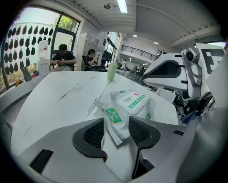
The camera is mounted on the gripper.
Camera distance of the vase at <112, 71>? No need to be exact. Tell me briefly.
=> It's about 339 millimetres away.
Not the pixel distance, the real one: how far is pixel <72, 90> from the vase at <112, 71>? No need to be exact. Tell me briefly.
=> Looks like 251 millimetres.
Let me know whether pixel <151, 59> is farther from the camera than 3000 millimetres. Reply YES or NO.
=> YES
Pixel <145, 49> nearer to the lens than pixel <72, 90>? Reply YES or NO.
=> NO
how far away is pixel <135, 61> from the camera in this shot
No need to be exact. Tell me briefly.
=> About 5279 millimetres.
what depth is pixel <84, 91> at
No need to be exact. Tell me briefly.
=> 191 millimetres, roughly.
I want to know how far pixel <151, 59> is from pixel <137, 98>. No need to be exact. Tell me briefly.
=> Close to 7048 millimetres.
